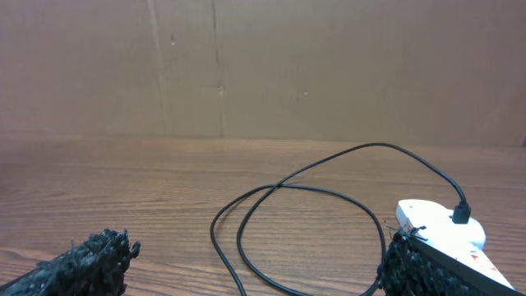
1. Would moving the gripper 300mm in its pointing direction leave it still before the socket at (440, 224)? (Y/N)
N
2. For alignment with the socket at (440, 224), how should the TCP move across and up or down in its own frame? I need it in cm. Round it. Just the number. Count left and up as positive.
(-20, -13)
